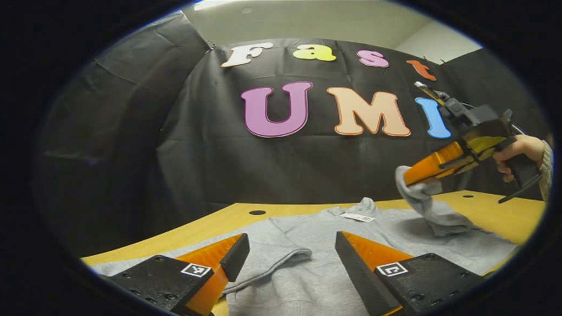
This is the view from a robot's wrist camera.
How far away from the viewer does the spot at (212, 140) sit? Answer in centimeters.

Around 70.9 centimeters.

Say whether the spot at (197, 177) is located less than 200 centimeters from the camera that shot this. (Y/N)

Y

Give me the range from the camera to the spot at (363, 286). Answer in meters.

The camera is 0.064 meters from the spot at (363, 286).

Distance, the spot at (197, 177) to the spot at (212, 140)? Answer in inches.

Around 7.7 inches.

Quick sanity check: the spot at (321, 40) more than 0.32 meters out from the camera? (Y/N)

Y

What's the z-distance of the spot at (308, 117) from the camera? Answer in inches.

Approximately 26.8 inches.

